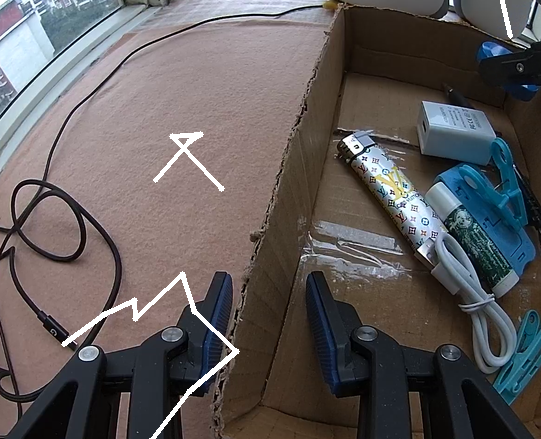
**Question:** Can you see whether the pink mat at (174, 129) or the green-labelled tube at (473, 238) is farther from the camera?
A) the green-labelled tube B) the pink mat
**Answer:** B)

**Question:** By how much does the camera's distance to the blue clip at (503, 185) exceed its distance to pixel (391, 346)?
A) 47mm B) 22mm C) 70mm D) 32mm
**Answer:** A)

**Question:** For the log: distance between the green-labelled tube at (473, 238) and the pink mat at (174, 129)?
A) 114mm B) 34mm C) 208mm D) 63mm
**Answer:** C)

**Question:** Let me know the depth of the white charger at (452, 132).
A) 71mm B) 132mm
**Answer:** B)

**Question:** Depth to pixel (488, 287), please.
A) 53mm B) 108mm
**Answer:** B)

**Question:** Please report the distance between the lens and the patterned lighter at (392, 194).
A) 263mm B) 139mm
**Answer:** B)

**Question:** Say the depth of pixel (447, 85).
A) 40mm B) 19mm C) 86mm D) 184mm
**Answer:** D)

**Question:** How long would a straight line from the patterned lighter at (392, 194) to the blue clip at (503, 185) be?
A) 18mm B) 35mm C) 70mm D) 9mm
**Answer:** C)

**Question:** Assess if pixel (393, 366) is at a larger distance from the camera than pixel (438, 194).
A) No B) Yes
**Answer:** A)

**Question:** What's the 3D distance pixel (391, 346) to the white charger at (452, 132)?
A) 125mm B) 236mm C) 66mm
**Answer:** A)

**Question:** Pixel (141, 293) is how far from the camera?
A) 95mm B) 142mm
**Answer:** B)

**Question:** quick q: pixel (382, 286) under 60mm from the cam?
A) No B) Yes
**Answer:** A)

